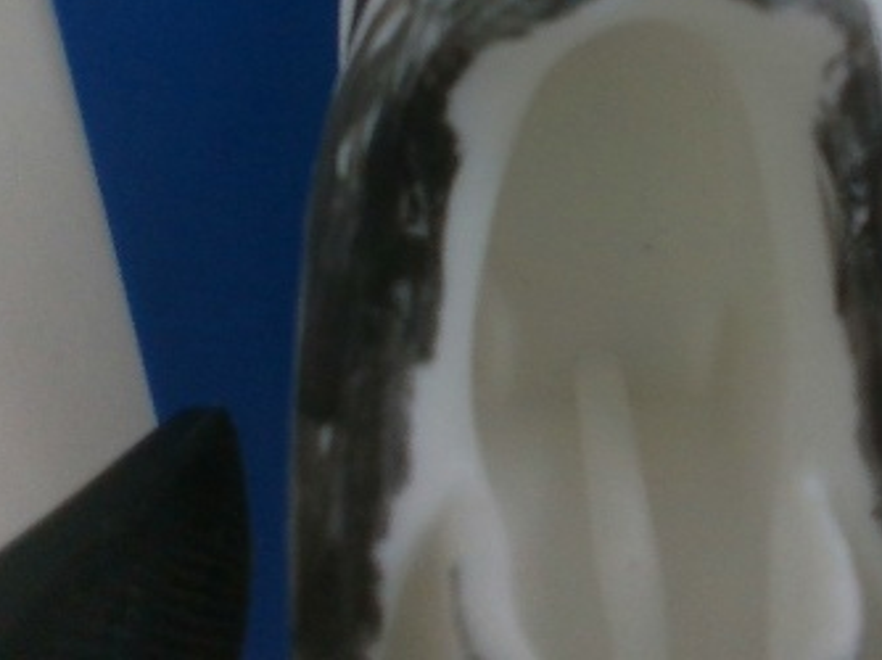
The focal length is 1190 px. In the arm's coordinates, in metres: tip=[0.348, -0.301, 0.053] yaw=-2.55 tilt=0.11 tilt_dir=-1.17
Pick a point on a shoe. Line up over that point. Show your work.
Shoe: pixel (629, 344)
Spot straight below the gripper: (599, 351)
Gap right in the image: about 0.000 m
Gap up in the image: about 0.027 m
Image right, in the arm's axes = (cos(yaw), sin(yaw)) = (cos(-2.55), sin(-2.55)) = (-0.830, -0.558)
Image up, in the arm's axes = (-sin(yaw), cos(yaw)) = (0.558, -0.830)
Move = gap right * image right + gap up * image up = 0.000 * (-0.830, -0.558) + 0.027 * (0.558, -0.830) = (0.015, -0.022) m
Goal = tip + move = (0.348, -0.301) + (0.015, -0.022) = (0.363, -0.323) m
Distance to move = sqrt(0.015^2 + (-0.022)^2) = 0.027 m
Lined up already (within 0.02 m)? 0.027 >= 0.02, so no
